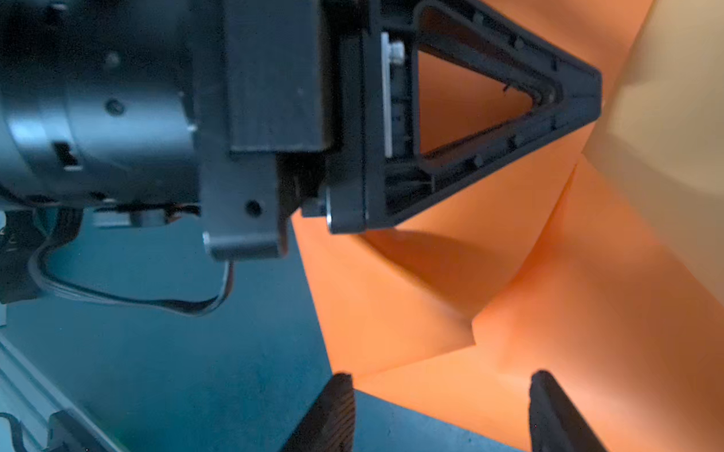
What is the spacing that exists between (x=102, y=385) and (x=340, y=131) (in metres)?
0.44

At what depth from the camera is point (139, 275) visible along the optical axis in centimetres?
37.7

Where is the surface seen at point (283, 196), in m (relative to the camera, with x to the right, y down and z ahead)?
(-0.016, -0.007, 0.088)

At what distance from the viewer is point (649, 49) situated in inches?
4.56

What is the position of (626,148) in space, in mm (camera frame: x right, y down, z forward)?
(97, -26, 125)

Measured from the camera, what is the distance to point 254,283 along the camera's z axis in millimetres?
275

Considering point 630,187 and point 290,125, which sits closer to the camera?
point 290,125

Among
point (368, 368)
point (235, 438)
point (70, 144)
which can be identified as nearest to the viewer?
point (70, 144)

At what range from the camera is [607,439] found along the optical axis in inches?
5.40

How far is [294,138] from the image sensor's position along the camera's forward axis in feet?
0.26

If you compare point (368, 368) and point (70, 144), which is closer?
point (70, 144)

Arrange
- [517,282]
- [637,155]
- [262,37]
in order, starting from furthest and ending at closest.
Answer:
[517,282] → [637,155] → [262,37]

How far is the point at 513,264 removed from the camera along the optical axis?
6.05 inches

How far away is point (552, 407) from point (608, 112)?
104 mm

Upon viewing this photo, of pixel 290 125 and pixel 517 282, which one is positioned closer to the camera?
pixel 290 125

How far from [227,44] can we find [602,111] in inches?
5.03

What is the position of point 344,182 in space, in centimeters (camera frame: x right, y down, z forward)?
(-0.4, -1.0, 9.5)

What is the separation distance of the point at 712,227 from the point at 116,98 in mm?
176

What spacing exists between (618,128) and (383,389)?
16.0 centimetres

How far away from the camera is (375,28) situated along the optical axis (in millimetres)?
88

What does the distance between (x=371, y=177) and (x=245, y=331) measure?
0.22 metres

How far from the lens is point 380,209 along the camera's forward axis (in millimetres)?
97

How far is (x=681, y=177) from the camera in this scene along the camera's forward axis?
0.378 ft
